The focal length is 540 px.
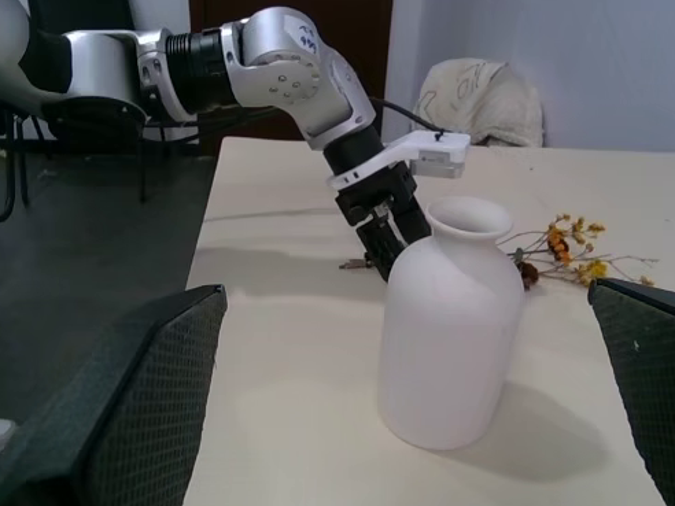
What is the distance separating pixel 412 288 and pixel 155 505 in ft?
0.72

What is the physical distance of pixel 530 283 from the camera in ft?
1.50

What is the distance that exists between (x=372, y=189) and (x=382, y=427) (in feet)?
0.57

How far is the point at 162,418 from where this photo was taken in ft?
0.24

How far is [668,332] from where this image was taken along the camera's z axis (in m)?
0.07

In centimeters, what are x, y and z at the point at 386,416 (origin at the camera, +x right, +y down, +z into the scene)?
(3.0, 9.9, 32.8)

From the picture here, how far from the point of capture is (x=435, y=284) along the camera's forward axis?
0.897ft

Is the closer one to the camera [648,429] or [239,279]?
[648,429]

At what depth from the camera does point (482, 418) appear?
1.003 ft

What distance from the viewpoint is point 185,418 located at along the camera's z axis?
82 mm

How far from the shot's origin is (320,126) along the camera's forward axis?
0.41 meters

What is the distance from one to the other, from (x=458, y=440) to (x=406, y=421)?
0.03 meters

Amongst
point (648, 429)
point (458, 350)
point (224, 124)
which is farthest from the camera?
point (224, 124)

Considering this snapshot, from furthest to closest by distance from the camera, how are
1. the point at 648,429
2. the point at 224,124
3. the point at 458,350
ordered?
1. the point at 224,124
2. the point at 458,350
3. the point at 648,429

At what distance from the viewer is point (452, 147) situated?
39.0cm

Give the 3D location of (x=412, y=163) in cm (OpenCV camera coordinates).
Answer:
(5.7, -6.7, 40.7)

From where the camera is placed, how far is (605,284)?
0.316 ft

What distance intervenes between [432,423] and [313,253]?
0.24 metres

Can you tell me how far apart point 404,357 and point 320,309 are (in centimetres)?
14.3

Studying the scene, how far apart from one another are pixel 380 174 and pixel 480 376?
17.9 centimetres

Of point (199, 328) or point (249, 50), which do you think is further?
point (249, 50)

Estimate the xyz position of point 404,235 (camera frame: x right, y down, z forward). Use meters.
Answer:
(0.053, -0.014, 0.429)
